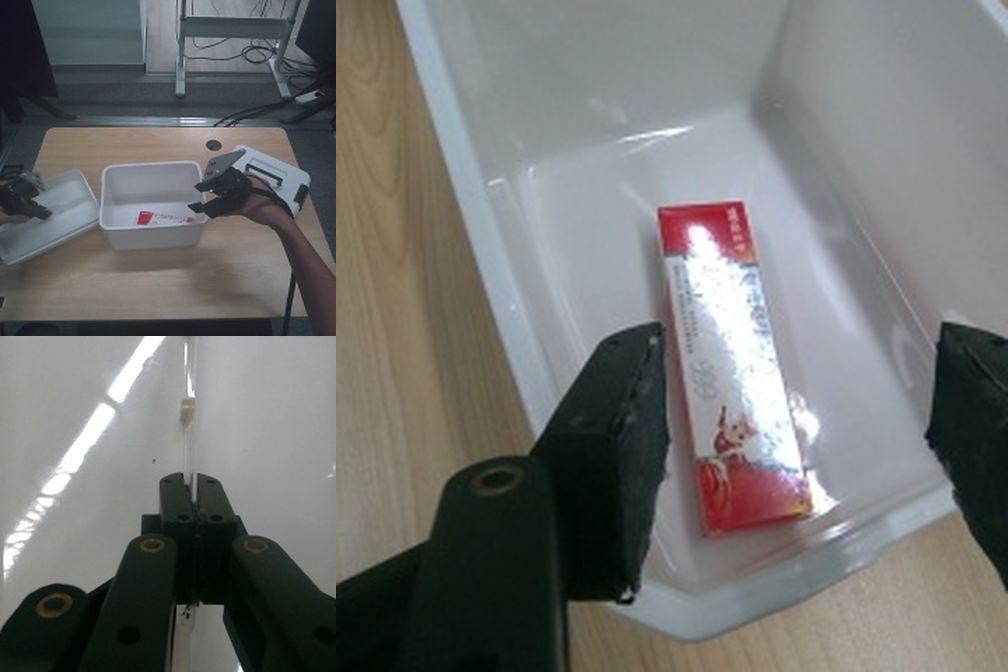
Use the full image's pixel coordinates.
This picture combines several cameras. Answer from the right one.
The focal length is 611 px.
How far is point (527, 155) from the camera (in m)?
0.298
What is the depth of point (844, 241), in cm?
30.7
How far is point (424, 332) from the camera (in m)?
0.268
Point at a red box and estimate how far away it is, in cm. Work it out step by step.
Position in the image: (735, 365)
Edges: (682, 373), (777, 354)
Apparent size = sqrt((777 - 682)^2 + (373 - 354)^2) = 97 px
True size: about 4.0 cm
Depth = focal length * true size / apparent size = 611 * 4.0 / 97 = 25.2 cm
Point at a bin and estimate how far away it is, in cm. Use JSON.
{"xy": [938, 169], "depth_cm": 25.3}
